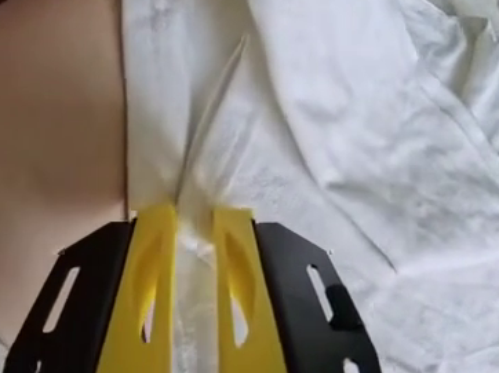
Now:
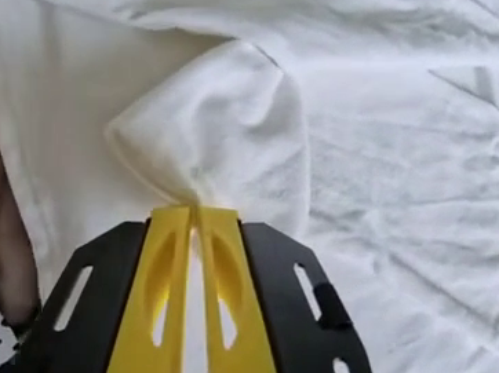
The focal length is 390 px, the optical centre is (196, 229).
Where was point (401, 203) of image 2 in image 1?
[460, 353]
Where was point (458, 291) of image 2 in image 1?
out of view
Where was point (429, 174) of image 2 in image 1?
[480, 326]
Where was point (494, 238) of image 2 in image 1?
out of view
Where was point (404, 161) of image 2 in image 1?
[467, 317]
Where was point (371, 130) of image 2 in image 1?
[451, 290]
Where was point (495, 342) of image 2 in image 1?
out of view
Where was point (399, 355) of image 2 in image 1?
out of view
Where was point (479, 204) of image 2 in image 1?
out of view
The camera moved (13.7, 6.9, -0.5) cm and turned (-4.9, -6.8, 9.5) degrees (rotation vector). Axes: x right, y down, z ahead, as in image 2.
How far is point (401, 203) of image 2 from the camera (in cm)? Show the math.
In image 1: (460, 353)
Lens distortion: too large to triangulate
Depth ~ 29.6 cm
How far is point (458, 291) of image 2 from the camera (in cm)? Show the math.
In image 1: out of view, so can't triangulate
Depth ~ 30.6 cm
